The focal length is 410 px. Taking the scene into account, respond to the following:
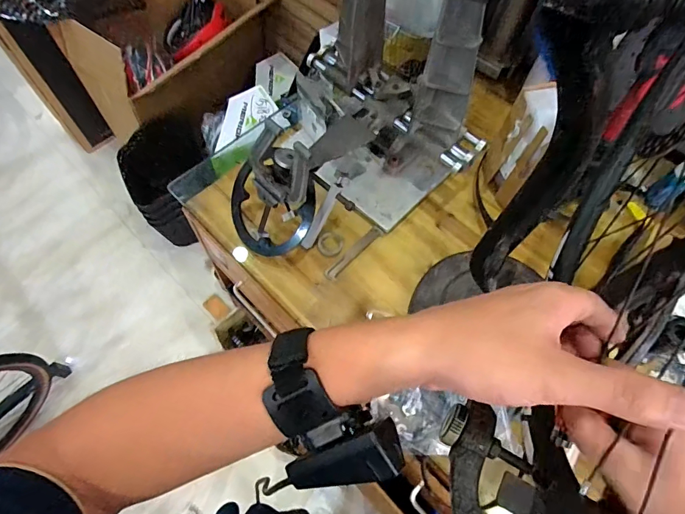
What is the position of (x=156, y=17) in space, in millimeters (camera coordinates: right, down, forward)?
(-741, -955, 1600)

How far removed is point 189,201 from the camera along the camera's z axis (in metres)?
0.792

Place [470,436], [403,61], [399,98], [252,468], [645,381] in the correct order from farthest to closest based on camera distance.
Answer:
[252,468]
[403,61]
[399,98]
[470,436]
[645,381]

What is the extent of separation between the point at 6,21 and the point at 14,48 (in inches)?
5.38

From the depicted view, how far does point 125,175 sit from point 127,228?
39.5 centimetres

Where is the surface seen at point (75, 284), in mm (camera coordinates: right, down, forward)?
(-1079, 110, 1601)

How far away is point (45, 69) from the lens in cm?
170.6

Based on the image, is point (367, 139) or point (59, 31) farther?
point (59, 31)

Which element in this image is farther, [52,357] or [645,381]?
[52,357]

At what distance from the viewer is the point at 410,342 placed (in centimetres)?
21.9

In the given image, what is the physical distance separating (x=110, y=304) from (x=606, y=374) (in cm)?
156.3

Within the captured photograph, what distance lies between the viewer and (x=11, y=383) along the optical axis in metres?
1.019

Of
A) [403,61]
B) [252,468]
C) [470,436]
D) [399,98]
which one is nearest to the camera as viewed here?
[470,436]

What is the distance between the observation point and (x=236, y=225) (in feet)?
2.429

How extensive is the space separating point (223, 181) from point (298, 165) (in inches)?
11.24

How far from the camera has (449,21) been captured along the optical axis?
53.9 cm

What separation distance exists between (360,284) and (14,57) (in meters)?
1.925

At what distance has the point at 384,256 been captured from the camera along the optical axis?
2.406 feet

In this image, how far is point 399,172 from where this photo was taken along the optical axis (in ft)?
2.665

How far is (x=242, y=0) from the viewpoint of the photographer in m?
1.673

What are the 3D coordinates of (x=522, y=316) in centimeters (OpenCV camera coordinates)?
(9.4, 3.2, 22.1)

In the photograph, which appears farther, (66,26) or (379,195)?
(66,26)

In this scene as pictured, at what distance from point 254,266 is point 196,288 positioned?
3.316ft
